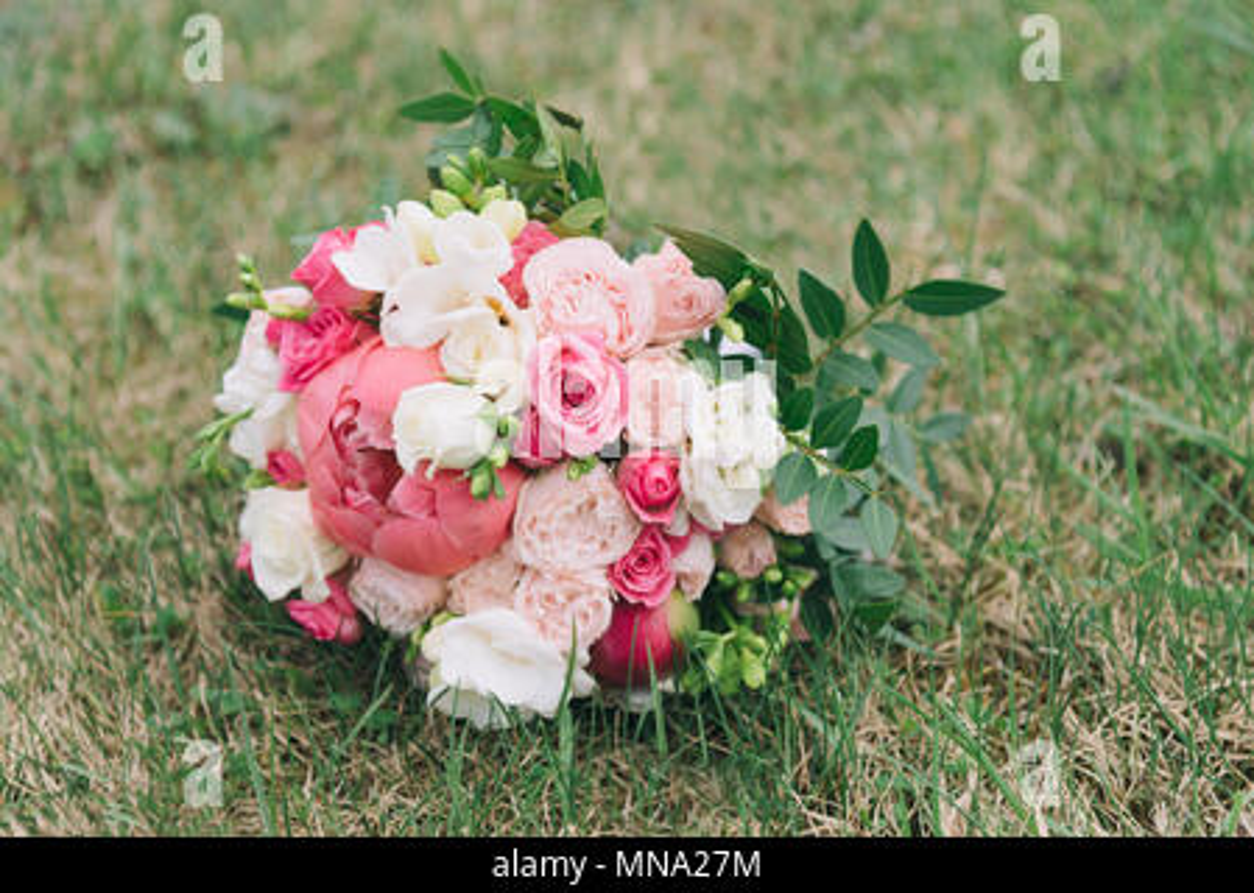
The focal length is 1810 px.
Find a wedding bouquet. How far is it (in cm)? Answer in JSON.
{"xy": [568, 433], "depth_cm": 74.2}
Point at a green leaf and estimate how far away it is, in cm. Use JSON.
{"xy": [950, 297], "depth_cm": 79.0}
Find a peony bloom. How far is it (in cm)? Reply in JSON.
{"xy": [381, 481], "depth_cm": 77.7}
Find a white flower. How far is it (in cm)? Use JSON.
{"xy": [498, 668], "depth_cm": 77.2}
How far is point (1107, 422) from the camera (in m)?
1.000
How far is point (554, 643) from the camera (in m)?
0.769
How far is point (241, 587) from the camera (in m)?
0.903
